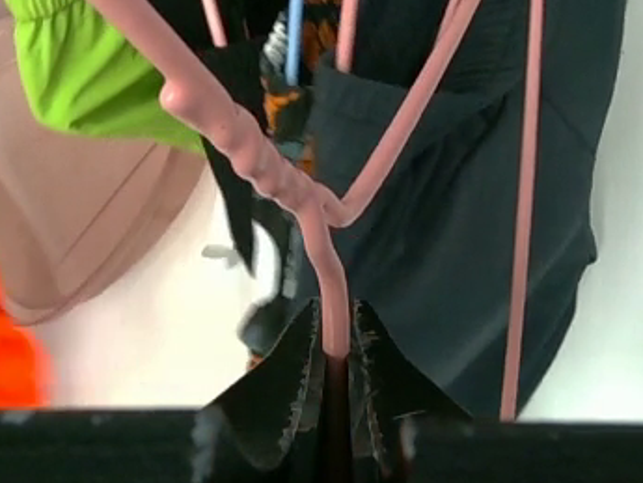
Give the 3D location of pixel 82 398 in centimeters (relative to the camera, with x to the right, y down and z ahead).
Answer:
(-24.5, 15.7, 74.3)

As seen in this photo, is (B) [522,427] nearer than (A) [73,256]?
Yes

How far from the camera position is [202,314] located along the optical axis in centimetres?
69.9

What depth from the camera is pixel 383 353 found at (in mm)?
106

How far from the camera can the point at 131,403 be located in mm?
715

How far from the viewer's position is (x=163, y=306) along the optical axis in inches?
28.30

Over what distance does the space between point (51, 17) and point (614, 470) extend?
1.235 ft

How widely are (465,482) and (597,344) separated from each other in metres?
0.550

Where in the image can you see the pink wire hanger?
[299,193]

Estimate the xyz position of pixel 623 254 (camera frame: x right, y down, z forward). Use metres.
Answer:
(0.226, 0.009, 0.545)

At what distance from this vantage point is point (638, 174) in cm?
54.9

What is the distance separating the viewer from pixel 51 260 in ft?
2.532

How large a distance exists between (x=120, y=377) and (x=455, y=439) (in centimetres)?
73.4

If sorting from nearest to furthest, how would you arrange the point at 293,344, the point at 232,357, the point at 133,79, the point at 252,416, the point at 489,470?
the point at 489,470 < the point at 252,416 < the point at 293,344 < the point at 133,79 < the point at 232,357

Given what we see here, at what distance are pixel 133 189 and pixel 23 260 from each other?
0.444ft

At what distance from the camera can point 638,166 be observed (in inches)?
21.67

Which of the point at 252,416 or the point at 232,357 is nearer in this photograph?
the point at 252,416

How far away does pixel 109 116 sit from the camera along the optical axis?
399 mm
